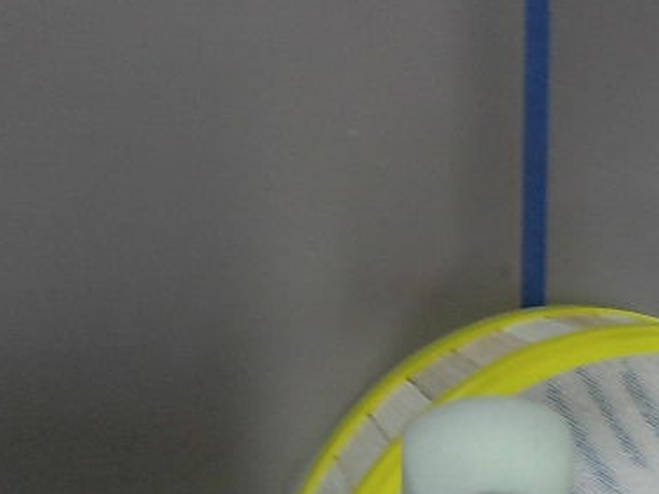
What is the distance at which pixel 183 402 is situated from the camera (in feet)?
0.94

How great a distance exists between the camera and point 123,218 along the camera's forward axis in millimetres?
282

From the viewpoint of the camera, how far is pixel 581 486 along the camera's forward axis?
0.871 ft

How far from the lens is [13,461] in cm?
28.2

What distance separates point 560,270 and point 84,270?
16.9cm

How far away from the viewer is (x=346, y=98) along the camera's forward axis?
28.8 cm

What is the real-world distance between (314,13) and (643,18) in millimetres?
125

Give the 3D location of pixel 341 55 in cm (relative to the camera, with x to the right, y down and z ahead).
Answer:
(0.4, -6.6, 28.7)

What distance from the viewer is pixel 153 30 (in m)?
0.28

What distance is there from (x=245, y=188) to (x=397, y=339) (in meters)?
0.08

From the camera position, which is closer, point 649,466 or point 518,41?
point 649,466

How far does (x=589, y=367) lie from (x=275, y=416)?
110 millimetres

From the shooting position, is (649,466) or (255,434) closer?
(649,466)

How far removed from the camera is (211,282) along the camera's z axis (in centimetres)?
28.6

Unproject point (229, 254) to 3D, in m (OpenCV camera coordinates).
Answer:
(-0.034, 0.002, 0.287)

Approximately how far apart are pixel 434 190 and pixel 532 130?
0.04 metres

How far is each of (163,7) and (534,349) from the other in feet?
0.54

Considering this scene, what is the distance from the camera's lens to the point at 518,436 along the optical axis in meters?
0.16

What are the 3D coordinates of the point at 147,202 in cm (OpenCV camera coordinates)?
(-6.0, -1.5, 28.2)

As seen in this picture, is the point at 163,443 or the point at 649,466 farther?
the point at 163,443

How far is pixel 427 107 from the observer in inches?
11.49
